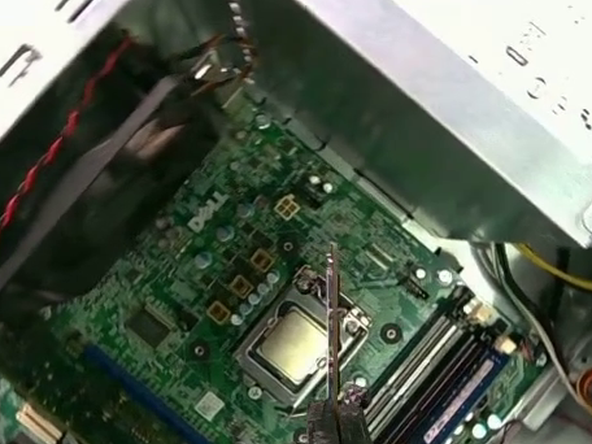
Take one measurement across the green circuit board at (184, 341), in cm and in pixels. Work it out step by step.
Physical size ≈ 18.2 cm
Edge pixels: (76, 434), (362, 191)
Apparent size = √((362 − 76)² + (434 − 191)²) = 375 px
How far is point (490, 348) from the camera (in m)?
0.27
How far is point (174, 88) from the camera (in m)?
0.14
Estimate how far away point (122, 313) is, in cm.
28.2
